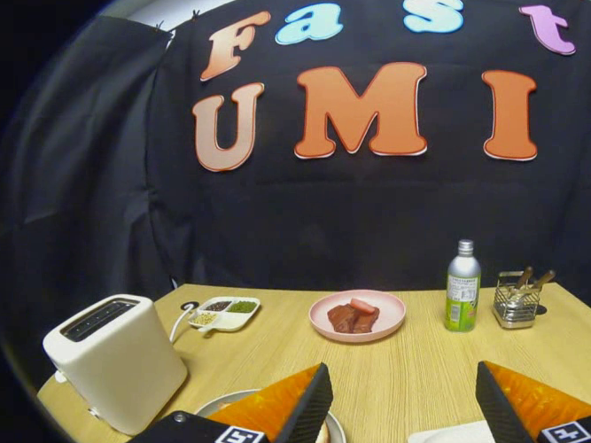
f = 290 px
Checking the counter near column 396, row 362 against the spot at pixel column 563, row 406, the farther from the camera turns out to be the counter near column 396, row 362.
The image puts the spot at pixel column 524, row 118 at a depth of 54 cm.
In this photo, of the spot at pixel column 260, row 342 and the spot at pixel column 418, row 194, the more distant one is the spot at pixel column 418, row 194.
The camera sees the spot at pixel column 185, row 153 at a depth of 104 cm.
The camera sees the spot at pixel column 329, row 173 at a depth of 80 cm.
